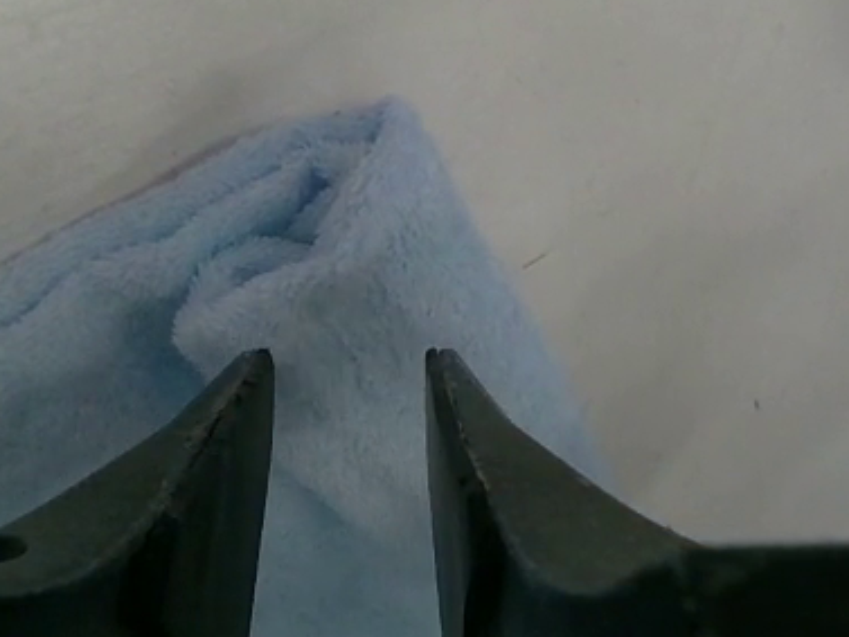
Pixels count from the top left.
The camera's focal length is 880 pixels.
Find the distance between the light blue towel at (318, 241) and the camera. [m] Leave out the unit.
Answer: 0.19
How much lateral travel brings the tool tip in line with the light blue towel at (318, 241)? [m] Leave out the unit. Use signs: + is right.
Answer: -0.01
